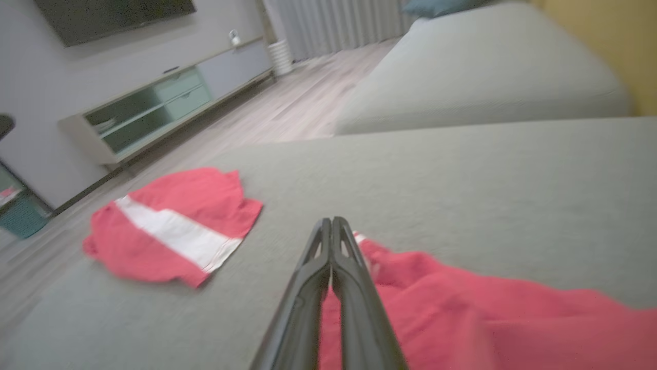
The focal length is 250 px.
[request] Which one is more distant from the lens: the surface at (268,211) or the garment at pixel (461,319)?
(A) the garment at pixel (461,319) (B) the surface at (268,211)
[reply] B
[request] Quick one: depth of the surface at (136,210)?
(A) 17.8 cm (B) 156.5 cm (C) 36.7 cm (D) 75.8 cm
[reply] C
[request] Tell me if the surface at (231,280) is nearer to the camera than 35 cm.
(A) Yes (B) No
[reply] A
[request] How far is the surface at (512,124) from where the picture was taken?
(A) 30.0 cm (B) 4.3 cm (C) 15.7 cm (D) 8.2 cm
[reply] A
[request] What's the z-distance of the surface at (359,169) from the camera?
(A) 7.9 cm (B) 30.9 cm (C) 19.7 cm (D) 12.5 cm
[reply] B
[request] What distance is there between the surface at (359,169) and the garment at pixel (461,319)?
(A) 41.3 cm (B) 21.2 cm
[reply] B
